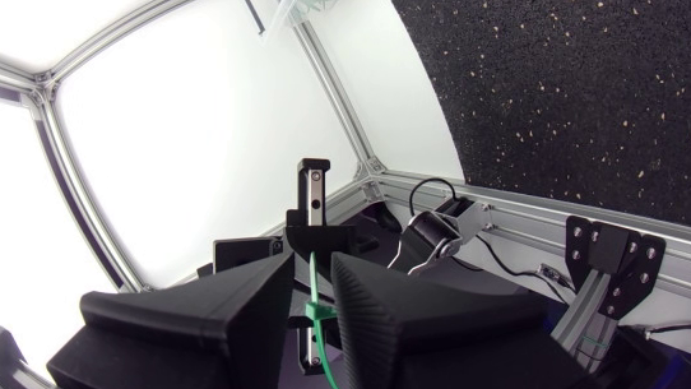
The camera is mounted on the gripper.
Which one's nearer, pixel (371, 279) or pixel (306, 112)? pixel (371, 279)
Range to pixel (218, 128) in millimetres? 676mm
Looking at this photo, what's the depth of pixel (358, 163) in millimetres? 830mm
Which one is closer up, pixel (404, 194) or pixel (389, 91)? pixel (389, 91)
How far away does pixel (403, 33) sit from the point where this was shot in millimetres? 438mm
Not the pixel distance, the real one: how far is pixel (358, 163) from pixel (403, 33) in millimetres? 439mm
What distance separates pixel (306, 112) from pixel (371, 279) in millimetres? 737mm
